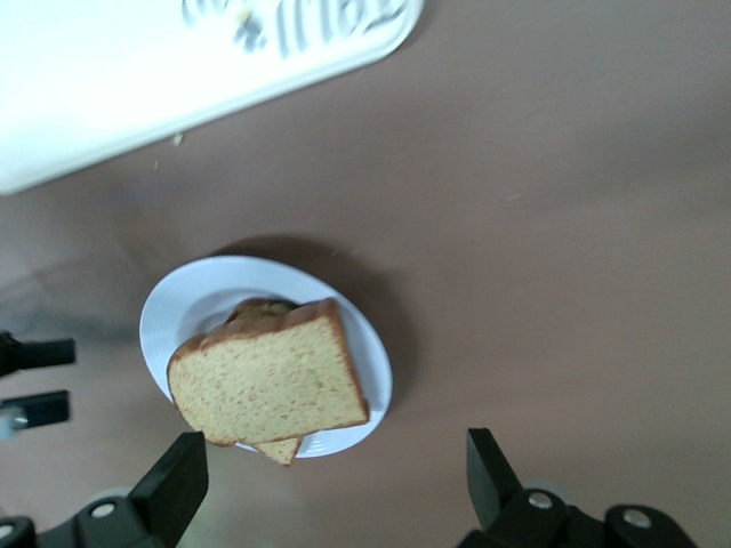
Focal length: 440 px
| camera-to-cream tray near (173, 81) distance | 11.4 inches. |
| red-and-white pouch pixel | Can't see any red-and-white pouch. |
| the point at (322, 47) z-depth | 10.4 inches. |
